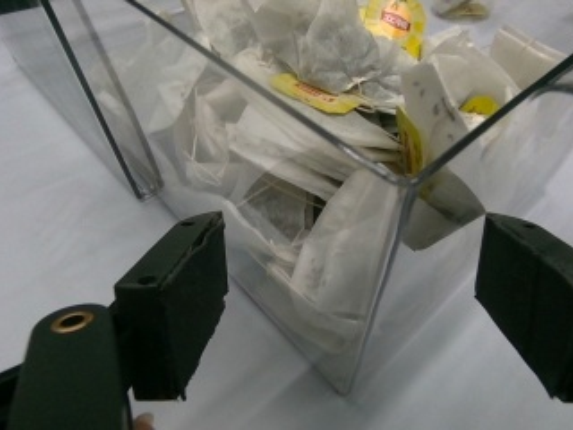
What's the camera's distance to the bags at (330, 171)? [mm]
Along the camera's viewing axis, the bags at (330, 171) is 107mm out.

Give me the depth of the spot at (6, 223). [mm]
Looking through the camera, the spot at (6, 223) is about 188mm away.

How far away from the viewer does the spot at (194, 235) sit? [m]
From the viewpoint of this photo, the spot at (194, 235) is 0.085m away.

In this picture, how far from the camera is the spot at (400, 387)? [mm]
Measured from the camera, the spot at (400, 387) is 126mm away.

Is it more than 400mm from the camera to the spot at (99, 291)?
No

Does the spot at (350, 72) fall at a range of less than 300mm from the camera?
Yes

